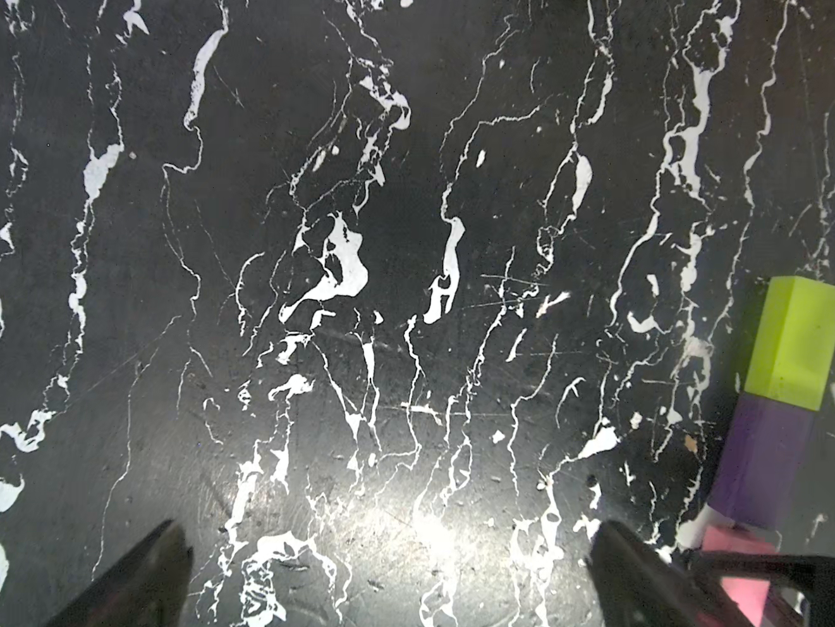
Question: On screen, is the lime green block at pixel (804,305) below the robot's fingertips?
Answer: no

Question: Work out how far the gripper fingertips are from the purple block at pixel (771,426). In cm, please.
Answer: 22 centimeters

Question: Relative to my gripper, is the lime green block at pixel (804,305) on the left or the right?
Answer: right

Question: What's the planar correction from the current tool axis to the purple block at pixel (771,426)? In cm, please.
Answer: 19 centimeters right; 6 centimeters down

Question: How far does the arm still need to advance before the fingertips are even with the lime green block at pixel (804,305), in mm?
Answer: 130 millimeters

